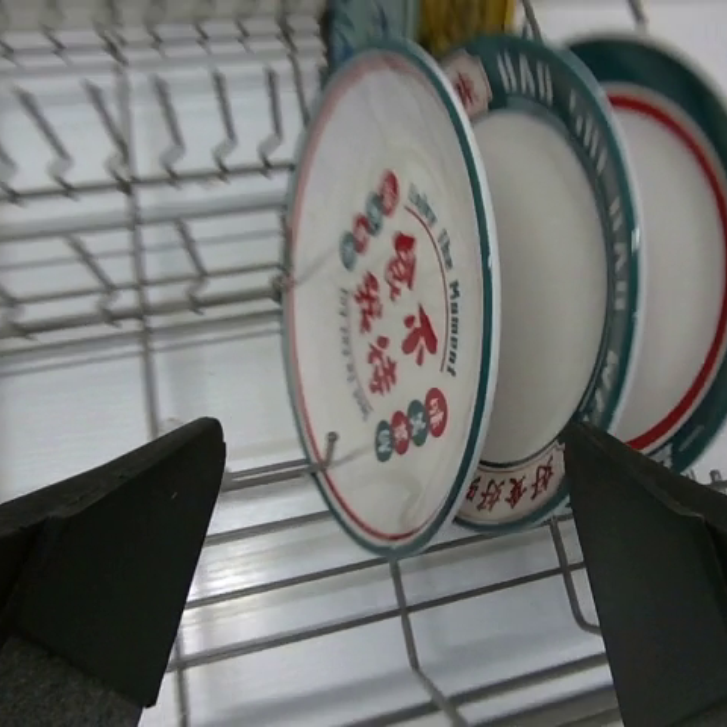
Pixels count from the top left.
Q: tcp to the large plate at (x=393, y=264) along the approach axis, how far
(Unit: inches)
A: The forward offset of the large plate at (x=393, y=264) from the gripper's fingertips along the approach axis is 4.2 in.
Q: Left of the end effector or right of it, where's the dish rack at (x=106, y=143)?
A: Relative to my fingers, the dish rack at (x=106, y=143) is on my left.
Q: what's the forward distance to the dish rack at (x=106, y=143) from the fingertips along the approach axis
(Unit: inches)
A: Along the gripper's pointing direction, the dish rack at (x=106, y=143) lies ahead of the fingertips by 10.3 in.
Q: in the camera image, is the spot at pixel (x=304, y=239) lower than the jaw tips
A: No.
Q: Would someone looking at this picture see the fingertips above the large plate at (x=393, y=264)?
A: No.
